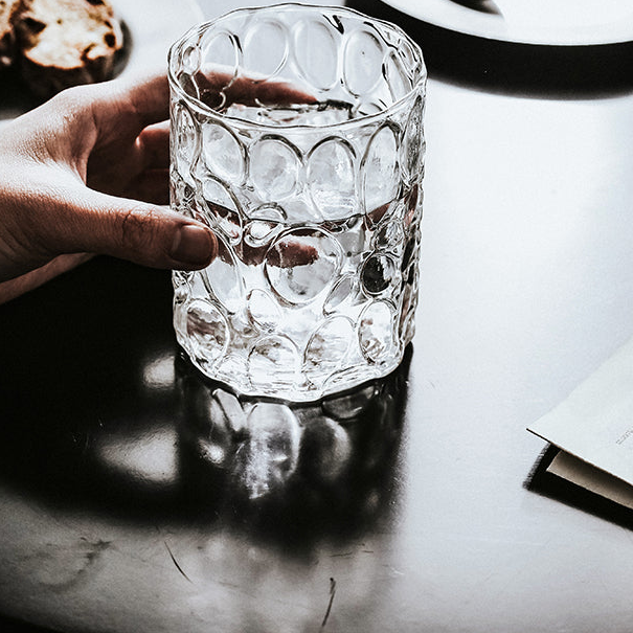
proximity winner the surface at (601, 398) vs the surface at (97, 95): the surface at (601, 398)
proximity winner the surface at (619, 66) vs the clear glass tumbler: the clear glass tumbler
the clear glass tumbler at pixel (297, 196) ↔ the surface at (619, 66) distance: 24.2 cm
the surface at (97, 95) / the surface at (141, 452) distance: 15.0 cm
